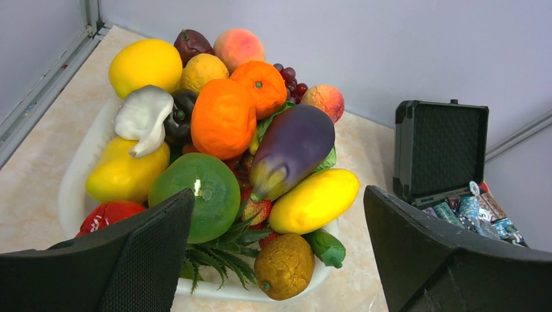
**Scanning the photo from top to bottom, do you reach the eggplant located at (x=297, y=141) before the yellow fruit located at (x=146, y=64)?**
No.

**In image coordinates where x increases rightward, what sign, negative or positive, does the horizontal displacement from the eggplant to the yellow fruit located at (x=146, y=64) have?**
Negative.

**Which horizontal direction in the camera image points from the peach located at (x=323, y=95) toward the yellow fruit located at (x=146, y=64): right or left?**
Left.

**Reading the picture as a north-up map, is the yellow fruit located at (x=146, y=64) further north than the eggplant?**
Yes.

